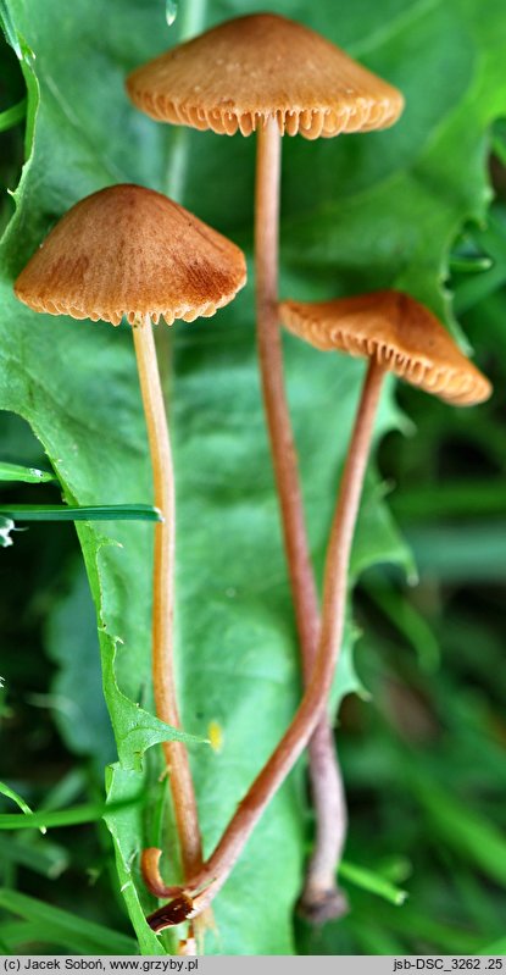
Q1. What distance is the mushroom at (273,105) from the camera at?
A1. approx. 9.7 cm

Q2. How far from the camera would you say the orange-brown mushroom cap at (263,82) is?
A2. approx. 9.8 cm

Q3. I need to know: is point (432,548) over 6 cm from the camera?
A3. yes

